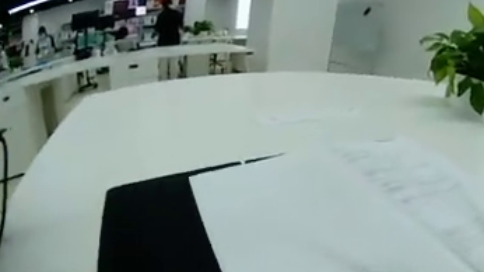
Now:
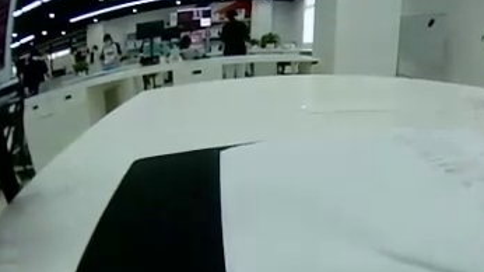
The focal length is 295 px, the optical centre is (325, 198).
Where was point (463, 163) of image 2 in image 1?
[404, 180]
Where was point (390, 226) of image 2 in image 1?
[353, 247]
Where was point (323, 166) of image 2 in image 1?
[287, 190]
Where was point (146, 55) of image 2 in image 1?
[80, 47]
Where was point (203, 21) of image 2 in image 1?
[138, 10]
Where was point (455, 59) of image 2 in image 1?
[389, 50]
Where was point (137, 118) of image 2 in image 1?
[91, 132]
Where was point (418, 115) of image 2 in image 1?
[359, 123]
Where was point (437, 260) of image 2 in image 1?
out of view
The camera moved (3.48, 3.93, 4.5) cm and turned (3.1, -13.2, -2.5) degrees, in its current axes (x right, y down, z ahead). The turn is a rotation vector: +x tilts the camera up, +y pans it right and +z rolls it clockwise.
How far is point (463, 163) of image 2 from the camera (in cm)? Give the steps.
Same point in image 1: (404, 180)
Lens distortion: too large to triangulate
Depth by eye ≈ 28.9 cm
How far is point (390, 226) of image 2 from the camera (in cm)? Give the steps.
Same point in image 1: (353, 247)
Lens distortion: small
With the camera's turn undone = (353, 247) rotated by (-3.1, 13.2, 2.5) degrees = (422, 269)
Parallax in y = 269 - 226 = 43 px
Pixels from centre = 269 - 198 = 71 px
Depth = (focal length × move down - pixels from centre × move ahead) / parallax = (295 × 3.93 - 71 × 4.5) / 43 = (1159.35 - 319.5) / 43 = 839.85 / 43 = 19.5 cm
